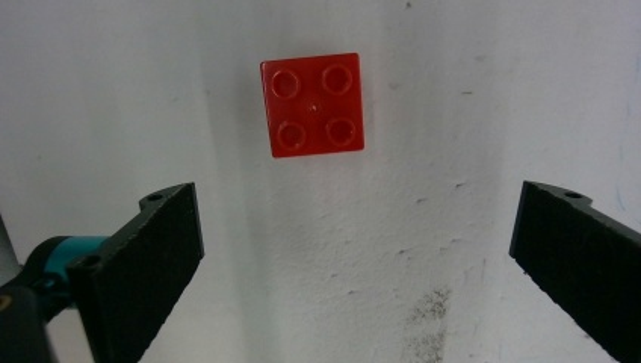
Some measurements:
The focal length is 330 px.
Where in the image do you see the red brick, and how far from the camera (in mm)?

(313, 105), 104 mm

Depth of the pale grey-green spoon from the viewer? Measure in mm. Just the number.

not in view

